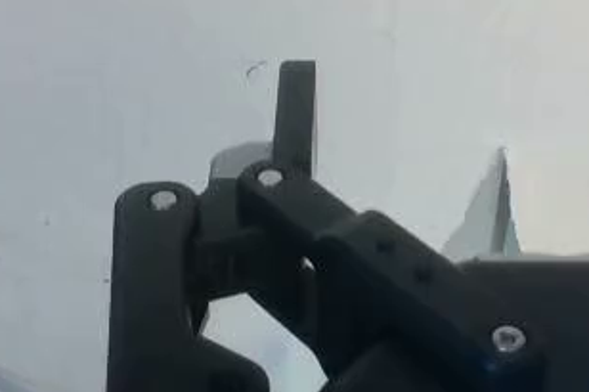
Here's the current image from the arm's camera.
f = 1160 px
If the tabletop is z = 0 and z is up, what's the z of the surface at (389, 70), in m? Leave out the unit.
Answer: 0.000
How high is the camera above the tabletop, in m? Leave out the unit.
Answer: 0.523
